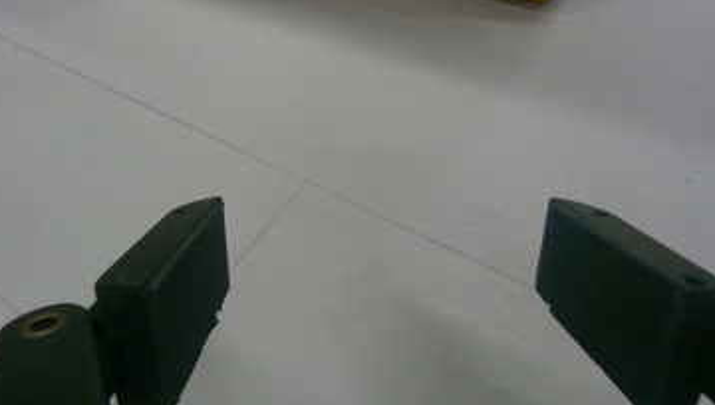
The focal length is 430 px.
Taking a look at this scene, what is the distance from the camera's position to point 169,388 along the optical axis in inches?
2.68

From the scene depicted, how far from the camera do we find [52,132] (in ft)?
0.607

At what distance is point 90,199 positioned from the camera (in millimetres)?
163

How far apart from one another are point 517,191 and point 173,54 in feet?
0.586

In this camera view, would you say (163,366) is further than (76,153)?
No

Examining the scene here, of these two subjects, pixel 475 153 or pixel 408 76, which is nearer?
pixel 475 153

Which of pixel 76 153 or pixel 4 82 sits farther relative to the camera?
pixel 4 82

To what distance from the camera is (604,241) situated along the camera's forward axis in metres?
0.077

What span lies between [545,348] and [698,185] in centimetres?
9.6

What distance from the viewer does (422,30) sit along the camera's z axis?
22.8 cm

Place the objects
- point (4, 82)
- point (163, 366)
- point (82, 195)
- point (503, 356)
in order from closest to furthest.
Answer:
point (163, 366)
point (503, 356)
point (82, 195)
point (4, 82)

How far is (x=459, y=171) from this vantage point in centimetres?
17.1

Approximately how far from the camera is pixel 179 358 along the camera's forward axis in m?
0.072

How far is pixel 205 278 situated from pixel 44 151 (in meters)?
0.145

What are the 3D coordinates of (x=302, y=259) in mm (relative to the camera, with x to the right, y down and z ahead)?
(-19, 19, 148)

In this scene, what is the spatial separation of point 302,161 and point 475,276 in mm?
80

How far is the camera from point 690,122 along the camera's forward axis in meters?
0.188

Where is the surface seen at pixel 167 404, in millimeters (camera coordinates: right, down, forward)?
(-31, 33, 68)

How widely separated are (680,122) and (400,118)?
0.119 meters

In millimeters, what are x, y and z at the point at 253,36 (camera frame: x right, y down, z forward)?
(-55, -88, 226)

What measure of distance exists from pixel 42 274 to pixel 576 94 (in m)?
0.227

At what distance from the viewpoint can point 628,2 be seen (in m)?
0.243

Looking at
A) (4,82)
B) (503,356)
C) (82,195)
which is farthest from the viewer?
(4,82)
